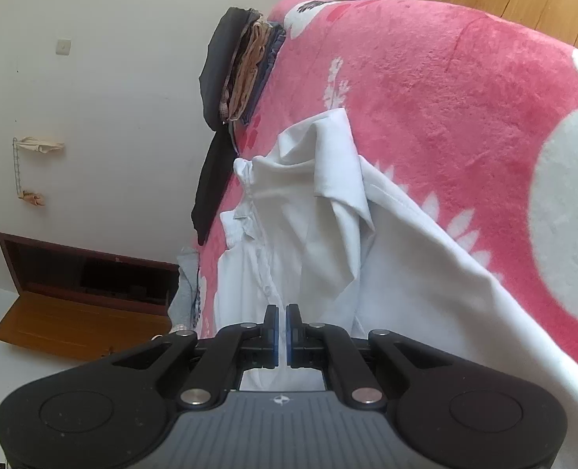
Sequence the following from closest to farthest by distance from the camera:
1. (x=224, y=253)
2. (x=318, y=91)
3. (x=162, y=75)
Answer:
(x=318, y=91) → (x=224, y=253) → (x=162, y=75)

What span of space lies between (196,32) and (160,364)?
1470 mm

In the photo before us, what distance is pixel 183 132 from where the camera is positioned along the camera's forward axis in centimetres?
141.0

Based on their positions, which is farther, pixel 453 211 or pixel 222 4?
pixel 222 4

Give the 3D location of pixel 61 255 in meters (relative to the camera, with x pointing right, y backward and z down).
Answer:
(-1.771, -1.750, 0.156)

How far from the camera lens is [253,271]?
1.349 ft

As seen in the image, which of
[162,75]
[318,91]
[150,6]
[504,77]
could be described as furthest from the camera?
[162,75]

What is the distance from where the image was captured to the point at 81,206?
1485 mm

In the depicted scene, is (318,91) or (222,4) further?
(222,4)

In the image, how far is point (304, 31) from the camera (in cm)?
38.7

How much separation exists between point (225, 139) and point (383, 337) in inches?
27.43

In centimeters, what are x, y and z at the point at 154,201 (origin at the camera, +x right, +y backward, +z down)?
(-82.0, -163.9, -20.3)

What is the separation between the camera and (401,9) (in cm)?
19.8

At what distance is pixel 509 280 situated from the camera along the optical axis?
0.108 metres

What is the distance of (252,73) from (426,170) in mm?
485

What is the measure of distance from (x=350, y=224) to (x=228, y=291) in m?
0.304

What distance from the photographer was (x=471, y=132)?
0.137 m

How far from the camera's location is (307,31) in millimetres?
376

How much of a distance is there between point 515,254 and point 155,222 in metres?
1.901

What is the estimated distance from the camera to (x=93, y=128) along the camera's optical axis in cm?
121.8

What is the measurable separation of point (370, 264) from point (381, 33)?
21.3 centimetres

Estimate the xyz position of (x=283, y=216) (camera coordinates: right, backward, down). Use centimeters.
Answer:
(-0.6, -32.5, -2.0)
